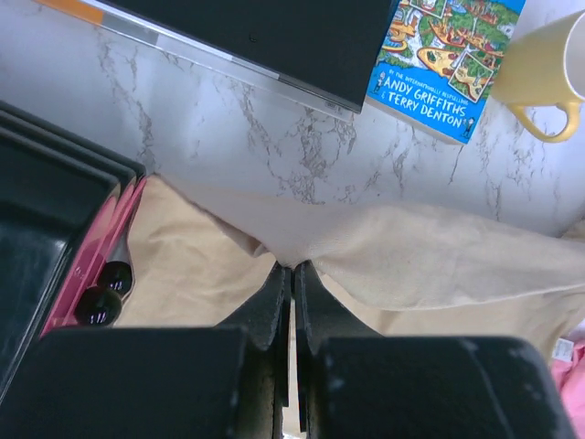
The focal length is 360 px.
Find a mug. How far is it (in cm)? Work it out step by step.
Location: (541, 73)
Edges: (538, 29), (538, 137)
Span in the image = 137 - 29 = 108 px
Physical span ≈ 10.2 cm
Distance from the camera = focal length · physical span / span in the image = 360 · 10.2 / 108 = 34.0 cm
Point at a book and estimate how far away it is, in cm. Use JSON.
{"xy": [443, 46], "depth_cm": 35.9}
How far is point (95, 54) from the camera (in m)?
0.300
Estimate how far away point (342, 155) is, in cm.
37.8
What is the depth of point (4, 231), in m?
0.148
